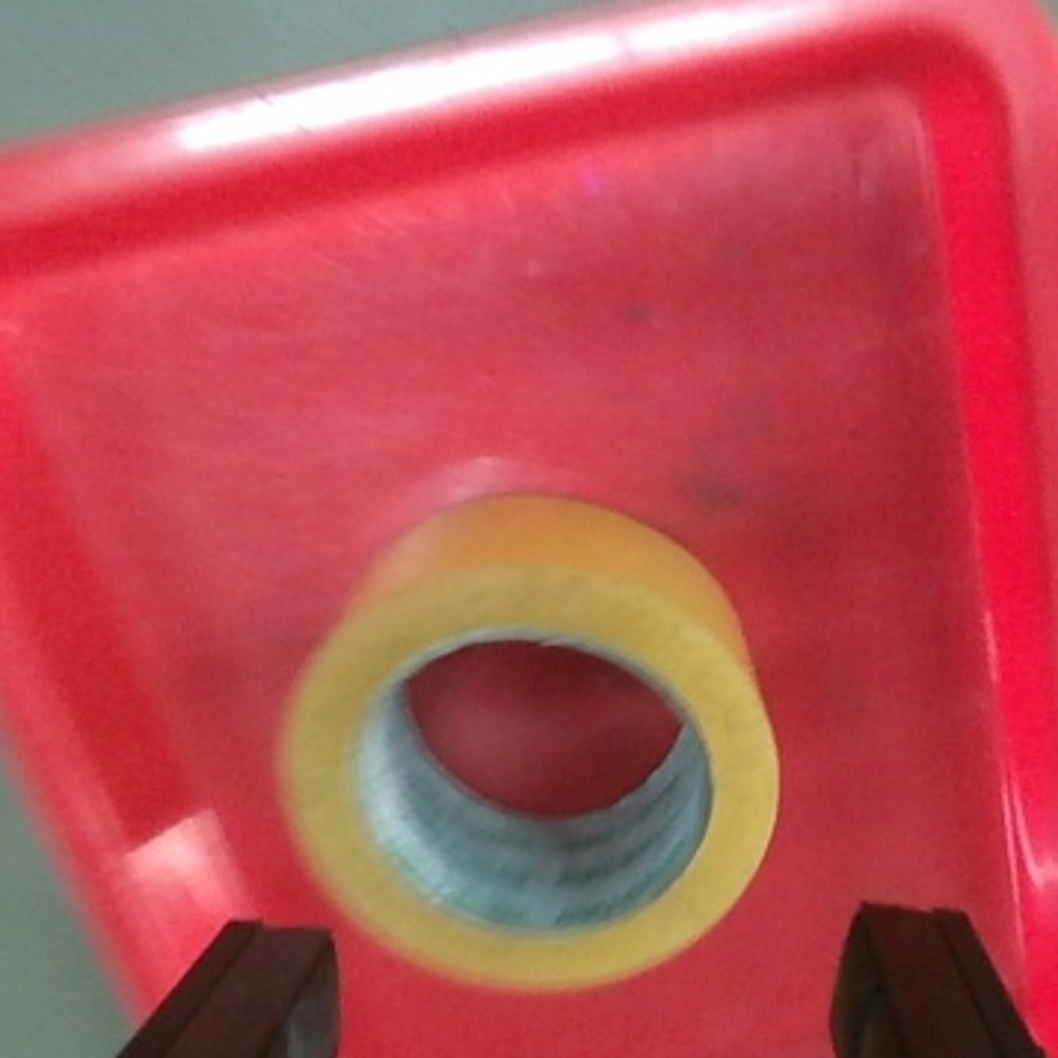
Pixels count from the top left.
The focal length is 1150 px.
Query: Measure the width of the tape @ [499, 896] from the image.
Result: The tape @ [499, 896]: about 11.3 cm.
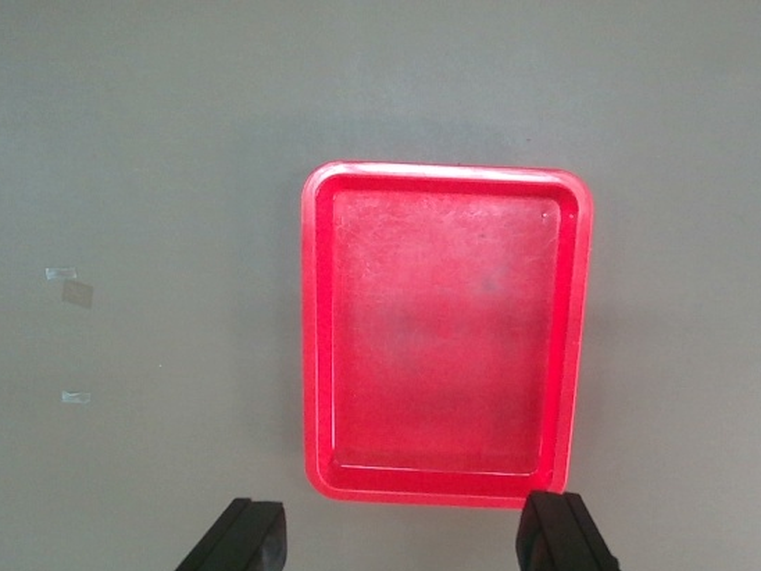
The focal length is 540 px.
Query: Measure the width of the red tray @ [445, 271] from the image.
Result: The red tray @ [445, 271]: about 26.2 cm.
